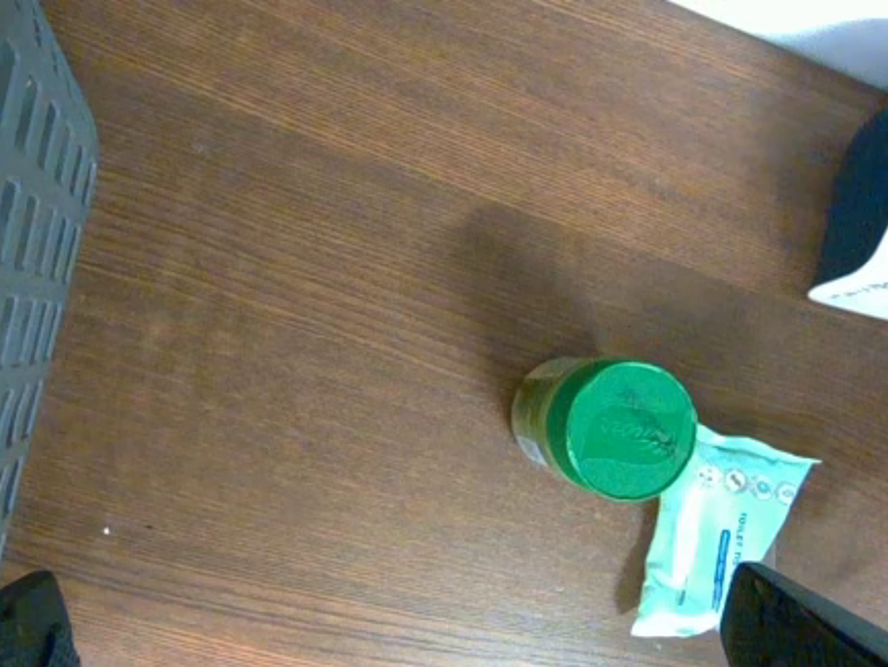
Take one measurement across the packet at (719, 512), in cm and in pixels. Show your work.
Real span: about 13.1 cm
Edges: (653, 634), (758, 442)
Apparent span = sqrt((758 - 653)^2 + (634 - 442)^2) = 219 px
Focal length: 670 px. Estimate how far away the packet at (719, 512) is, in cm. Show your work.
Distance from the camera = focal length * real span / apparent span = 670 * 13.1 / 219 = 40.1 cm
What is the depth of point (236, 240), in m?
0.363
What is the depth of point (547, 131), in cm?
38.8
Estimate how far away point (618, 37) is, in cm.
39.4
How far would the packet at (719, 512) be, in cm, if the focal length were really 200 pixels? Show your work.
Distance from the camera = focal length * real span / apparent span = 200 * 13.1 / 219 = 12.0 cm
